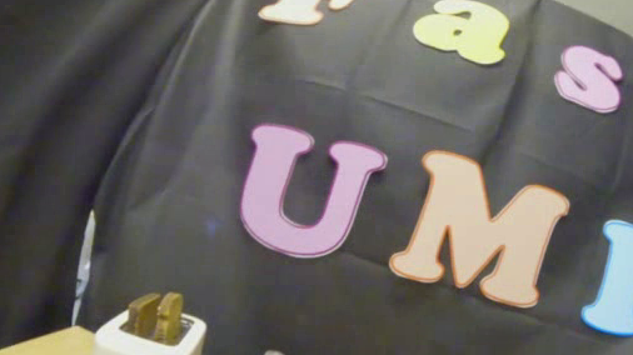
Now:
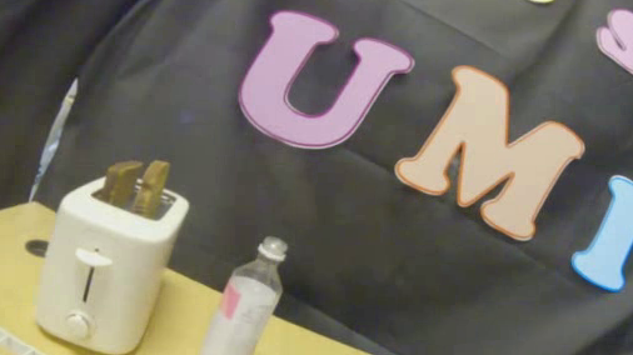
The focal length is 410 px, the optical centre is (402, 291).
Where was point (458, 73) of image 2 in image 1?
[429, 159]
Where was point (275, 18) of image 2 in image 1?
[255, 133]
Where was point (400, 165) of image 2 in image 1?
[394, 260]
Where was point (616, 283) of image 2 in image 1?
[631, 326]
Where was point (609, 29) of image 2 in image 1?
[566, 71]
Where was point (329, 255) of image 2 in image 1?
[347, 350]
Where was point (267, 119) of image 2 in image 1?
[268, 234]
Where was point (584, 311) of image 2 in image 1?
out of view
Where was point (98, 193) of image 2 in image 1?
[124, 325]
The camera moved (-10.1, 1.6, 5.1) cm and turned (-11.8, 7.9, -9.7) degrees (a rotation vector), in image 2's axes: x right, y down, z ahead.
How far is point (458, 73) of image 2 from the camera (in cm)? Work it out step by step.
Same point in image 1: (429, 159)
Lens distortion: too large to triangulate
Estimated depth ≈ 74.7 cm
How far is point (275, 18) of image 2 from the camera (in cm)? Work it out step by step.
Same point in image 1: (255, 133)
Lens distortion: too large to triangulate
Estimated depth ≈ 63.9 cm
